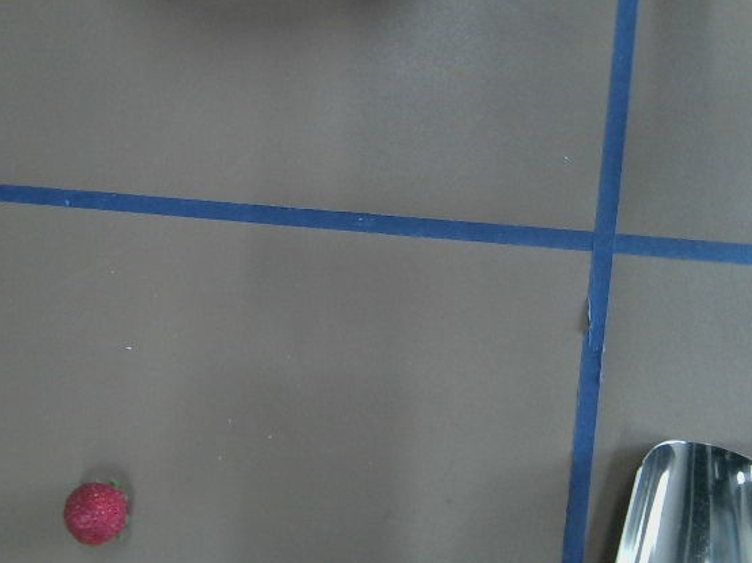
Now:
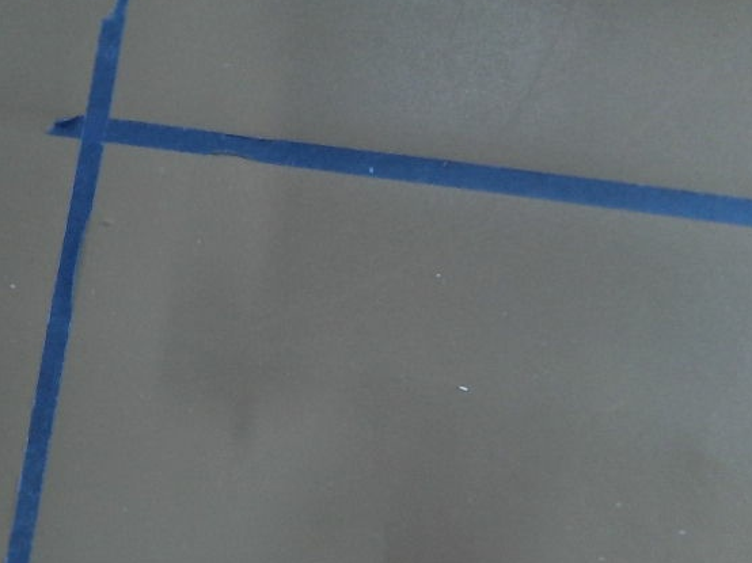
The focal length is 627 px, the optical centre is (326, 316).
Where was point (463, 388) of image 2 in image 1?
[129, 347]
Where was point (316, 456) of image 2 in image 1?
[37, 398]
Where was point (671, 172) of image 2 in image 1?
[258, 194]
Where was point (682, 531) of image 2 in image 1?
[272, 435]
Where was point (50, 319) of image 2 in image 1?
out of view
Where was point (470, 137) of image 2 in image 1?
[130, 177]
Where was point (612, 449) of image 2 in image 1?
[226, 383]
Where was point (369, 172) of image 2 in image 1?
[67, 204]
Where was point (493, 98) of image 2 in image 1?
[144, 150]
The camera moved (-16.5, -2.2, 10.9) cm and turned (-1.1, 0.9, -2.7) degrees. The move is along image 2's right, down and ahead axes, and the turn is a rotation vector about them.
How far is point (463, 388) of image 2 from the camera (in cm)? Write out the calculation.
Same point in image 1: (129, 347)
Lens distortion: small
Without the rotation = (129, 347) rotated by (1.1, -0.9, 2.7) degrees = (117, 325)
Shift in x = 117 - 463 = -346 px
Pixels from centre = 117 - 326 = -209 px
Depth = (focal length * move right - pixels from centre * move ahead) / shift = (627 * (-16.5) - (-209) * 10.9) / (-346) = (-10345.5 - (-2278.1)) / (-346) = -8067.4 / (-346) = 23.3 cm
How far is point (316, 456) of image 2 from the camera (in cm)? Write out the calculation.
Same point in image 1: (37, 398)
Lens distortion: small
Without the rotation = (37, 398) rotated by (1.1, -0.9, 2.7) degrees = (22, 372)
Shift in x = 22 - 316 = -294 px
Pixels from centre = 22 - 326 = -304 px
Depth = (focal length * move right - pixels from centre * move ahead) / shift = (627 * (-16.5) - (-304) * 10.9) / (-294) = (-10345.5 - (-3313.6)) / (-294) = -7031.9 / (-294) = 23.9 cm
